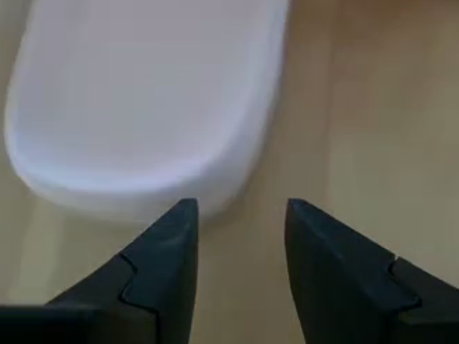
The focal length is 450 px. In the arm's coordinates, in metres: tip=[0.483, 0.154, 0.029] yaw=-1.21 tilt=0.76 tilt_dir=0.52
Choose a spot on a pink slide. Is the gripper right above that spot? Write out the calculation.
Pink slide: pixel (156, 53)
Where the gripper would land: (252, 242)
Gap right in the image ≈ -0.030 m
Gap up in the image ≈ 0.065 m
Image right, in the arm's axes = (cos(yaw), sin(yaw)) = (cos(-1.21), sin(-1.21)) = (0.353, -0.936)
Image up, in the arm's axes = (-sin(yaw), cos(yaw)) = (0.936, 0.353)
Move = gap right * image right + gap up * image up = -0.030 * (0.353, -0.936) + 0.065 * (0.936, 0.353) = (0.050, 0.051) m
Goal = tip + move = (0.483, 0.154) + (0.050, 0.051) = (0.533, 0.205) m
Length of the move = sqrt(0.050^2 + 0.051^2) = 0.071 m
Lined up (within 0.02 m)? 0.071 >= 0.02, so no
